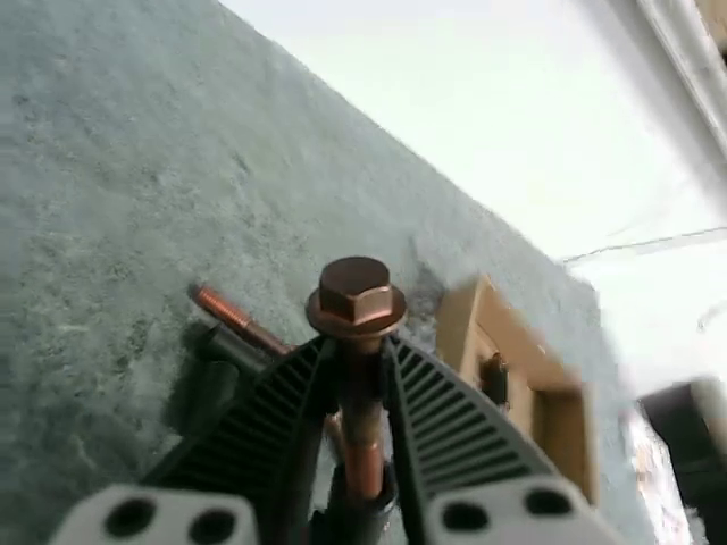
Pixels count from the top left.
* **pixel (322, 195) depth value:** 407 mm
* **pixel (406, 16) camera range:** 439 mm
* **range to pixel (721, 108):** 594 mm
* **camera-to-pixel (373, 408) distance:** 124 mm
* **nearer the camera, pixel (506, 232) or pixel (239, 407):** pixel (239, 407)
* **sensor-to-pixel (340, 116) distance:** 501 mm
